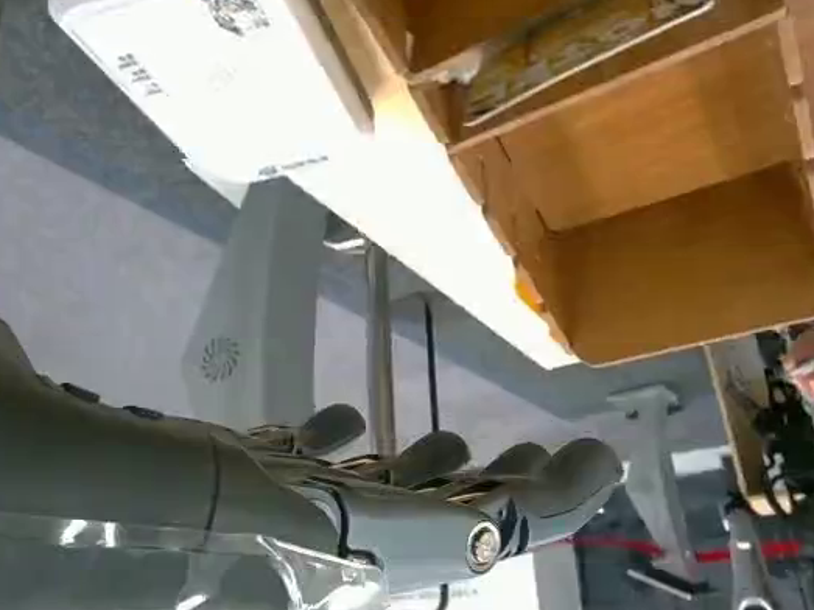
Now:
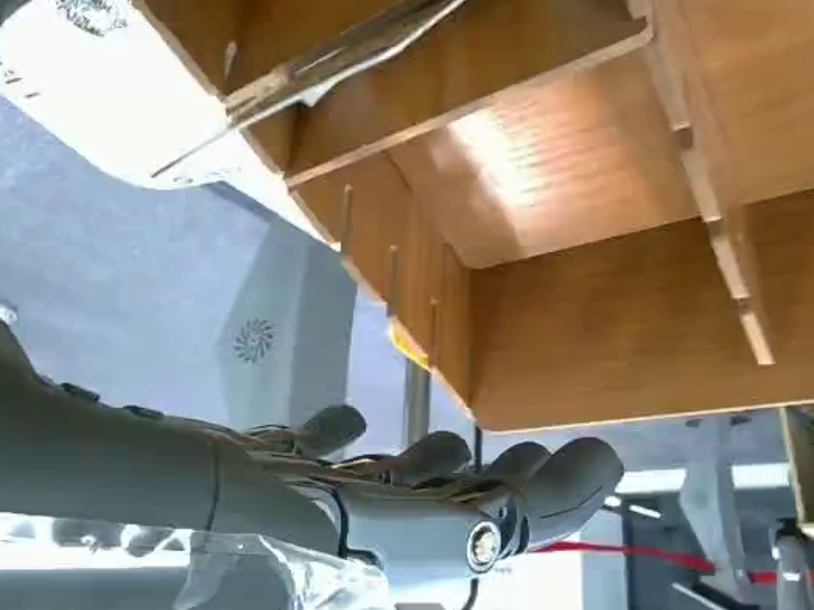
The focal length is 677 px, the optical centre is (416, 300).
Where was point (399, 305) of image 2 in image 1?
[522, 257]
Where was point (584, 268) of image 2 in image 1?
[659, 222]
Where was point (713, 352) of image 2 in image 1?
[784, 278]
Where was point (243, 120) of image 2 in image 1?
[425, 94]
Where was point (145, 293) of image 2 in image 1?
[83, 325]
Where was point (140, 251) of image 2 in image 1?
[79, 281]
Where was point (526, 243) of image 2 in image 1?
[606, 205]
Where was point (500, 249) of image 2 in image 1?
[582, 212]
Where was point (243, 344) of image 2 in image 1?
[209, 363]
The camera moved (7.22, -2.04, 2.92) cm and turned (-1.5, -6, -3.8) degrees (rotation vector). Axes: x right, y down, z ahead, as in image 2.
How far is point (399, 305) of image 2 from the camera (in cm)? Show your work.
Match in image 1: (522, 257)
Lens distortion: small
Corrected for the turn = (522, 257) rotated by (1.5, 6, 3.8) degrees = (600, 248)
Disparity in x = 600 - 399 = 201 px
Pixels from centre = 600 - 416 = 184 px
Depth = (focal length × move right - pixels from centre × move ahead) / disparity = (677 × 7.22 - 184 × 2.92) / 201 = (4887.94 - 537.28) / 201 = 4350.66 / 201 = 21.6 cm
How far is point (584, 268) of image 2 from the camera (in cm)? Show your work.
Match in image 1: (659, 222)
Lens distortion: small
Corrected for the turn = (659, 222) rotated by (1.5, 6, 3.8) degrees = (749, 220)
Disparity in x = 749 - 584 = 165 px
Pixels from centre = 749 - 416 = 333 px
Depth = (focal length × move right - pixels from centre × move ahead) / disparity = (677 × 7.22 - 333 × 2.92) / 165 = (4887.94 - 972.36) / 165 = 3915.58 / 165 = 23.7 cm
